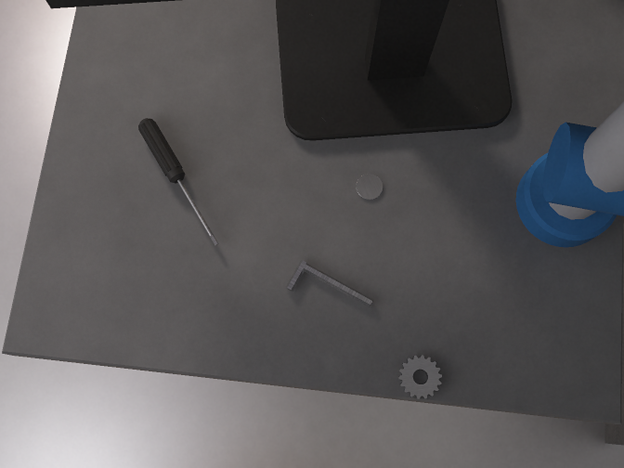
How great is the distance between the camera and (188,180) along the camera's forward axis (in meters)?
0.690

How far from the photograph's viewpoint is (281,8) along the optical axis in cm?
72.3

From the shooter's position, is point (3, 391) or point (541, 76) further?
point (3, 391)

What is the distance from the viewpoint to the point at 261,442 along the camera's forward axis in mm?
1491

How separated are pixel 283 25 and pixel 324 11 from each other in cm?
4.3

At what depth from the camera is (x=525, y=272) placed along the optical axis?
0.670 m

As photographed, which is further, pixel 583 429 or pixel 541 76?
pixel 583 429

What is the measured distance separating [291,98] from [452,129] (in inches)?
6.19

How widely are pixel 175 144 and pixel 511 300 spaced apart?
1.135ft

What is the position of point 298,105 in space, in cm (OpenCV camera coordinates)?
(-1.3, -12.3, 69.8)

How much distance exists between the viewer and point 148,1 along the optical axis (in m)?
0.593

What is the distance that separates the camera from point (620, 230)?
0.680 m

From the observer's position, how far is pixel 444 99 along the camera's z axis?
0.700m

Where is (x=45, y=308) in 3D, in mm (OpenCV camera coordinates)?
(-239, 67, 661)

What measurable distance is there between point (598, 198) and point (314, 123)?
10.46 inches

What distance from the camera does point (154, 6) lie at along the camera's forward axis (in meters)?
0.734

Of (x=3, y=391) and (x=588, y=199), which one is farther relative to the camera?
(x=3, y=391)
